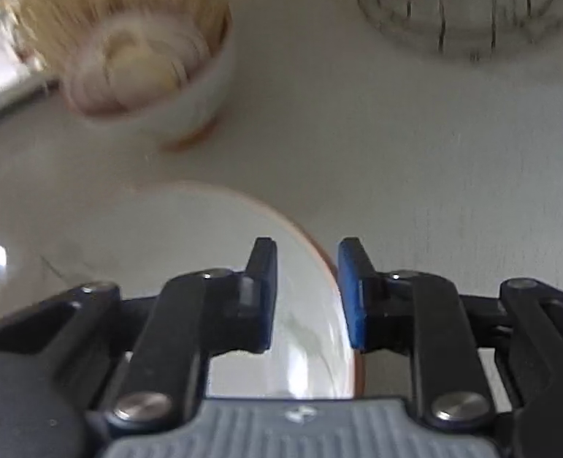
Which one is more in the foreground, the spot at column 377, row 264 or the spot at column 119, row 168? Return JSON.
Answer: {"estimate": "spot at column 377, row 264"}
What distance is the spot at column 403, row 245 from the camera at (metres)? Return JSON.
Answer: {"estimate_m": 0.268}
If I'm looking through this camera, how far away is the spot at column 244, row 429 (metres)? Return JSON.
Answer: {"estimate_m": 0.058}
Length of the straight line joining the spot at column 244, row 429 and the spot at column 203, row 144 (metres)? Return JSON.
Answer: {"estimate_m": 0.299}
